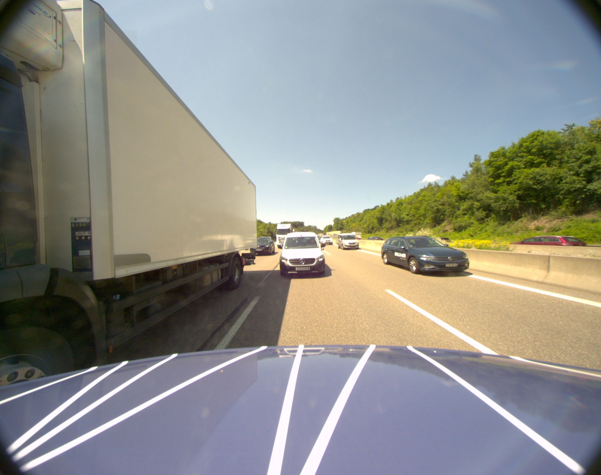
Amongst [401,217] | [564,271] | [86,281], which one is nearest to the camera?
[86,281]

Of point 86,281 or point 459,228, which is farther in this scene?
point 459,228

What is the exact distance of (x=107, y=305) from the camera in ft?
8.40

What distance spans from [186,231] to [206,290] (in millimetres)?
1630

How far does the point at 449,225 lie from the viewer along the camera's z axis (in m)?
53.5

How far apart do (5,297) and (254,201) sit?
8090mm

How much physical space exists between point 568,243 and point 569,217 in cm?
2318

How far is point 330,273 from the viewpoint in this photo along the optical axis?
945 cm

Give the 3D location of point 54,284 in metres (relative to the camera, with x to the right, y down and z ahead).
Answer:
(-2.39, 0.43, 2.04)

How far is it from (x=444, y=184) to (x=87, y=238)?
72614mm

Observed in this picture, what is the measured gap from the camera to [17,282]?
5.24 ft

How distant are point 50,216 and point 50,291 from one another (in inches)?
30.8

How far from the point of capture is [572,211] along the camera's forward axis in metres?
28.8

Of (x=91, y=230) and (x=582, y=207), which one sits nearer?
(x=91, y=230)

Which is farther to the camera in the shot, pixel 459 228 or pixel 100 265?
pixel 459 228

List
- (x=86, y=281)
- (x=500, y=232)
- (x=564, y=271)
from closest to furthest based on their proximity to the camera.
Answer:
(x=86, y=281), (x=564, y=271), (x=500, y=232)

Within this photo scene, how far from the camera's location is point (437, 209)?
55273mm

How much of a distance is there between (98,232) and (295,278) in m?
6.95

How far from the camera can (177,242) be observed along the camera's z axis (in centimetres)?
344

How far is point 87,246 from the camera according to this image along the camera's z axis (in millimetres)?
2021

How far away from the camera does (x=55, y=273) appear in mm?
2059

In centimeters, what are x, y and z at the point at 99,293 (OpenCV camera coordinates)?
(-197, 52, 206)

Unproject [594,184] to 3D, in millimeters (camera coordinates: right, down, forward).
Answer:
(36132, -6825, 26065)
